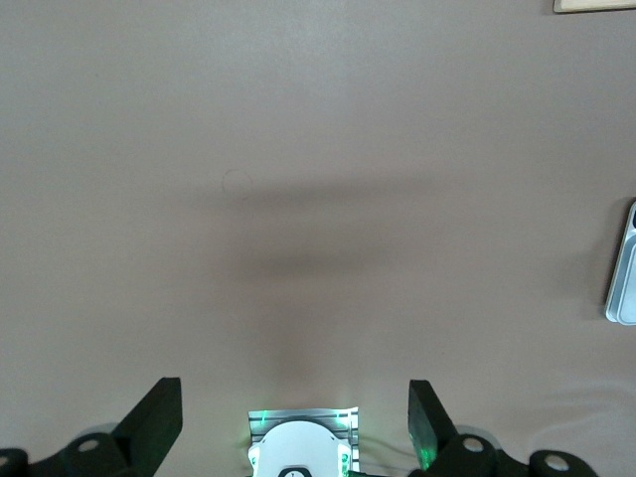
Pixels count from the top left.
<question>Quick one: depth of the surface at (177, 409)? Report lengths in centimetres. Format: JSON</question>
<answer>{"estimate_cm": 14.7}</answer>
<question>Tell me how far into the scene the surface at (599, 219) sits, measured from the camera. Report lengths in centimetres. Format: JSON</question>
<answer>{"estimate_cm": 56.1}</answer>
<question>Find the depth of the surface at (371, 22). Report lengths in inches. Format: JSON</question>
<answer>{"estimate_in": 18.3}</answer>
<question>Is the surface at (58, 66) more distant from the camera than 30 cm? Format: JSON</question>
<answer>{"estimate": true}</answer>
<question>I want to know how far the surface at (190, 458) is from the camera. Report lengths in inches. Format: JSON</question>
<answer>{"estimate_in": 28.7}</answer>
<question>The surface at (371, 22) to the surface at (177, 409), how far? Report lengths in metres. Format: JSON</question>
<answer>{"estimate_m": 0.475}</answer>
